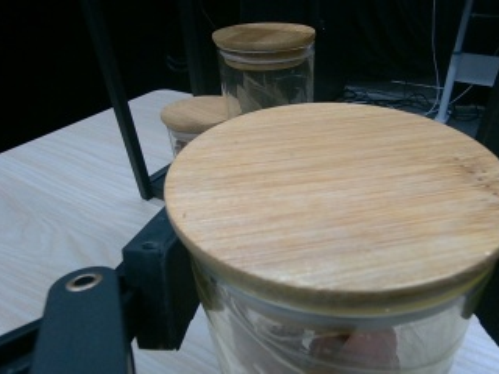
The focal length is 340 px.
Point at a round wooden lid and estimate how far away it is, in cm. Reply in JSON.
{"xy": [265, 36], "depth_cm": 21.1}
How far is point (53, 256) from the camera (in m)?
0.295
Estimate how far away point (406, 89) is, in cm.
212.2
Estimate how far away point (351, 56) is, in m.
2.168
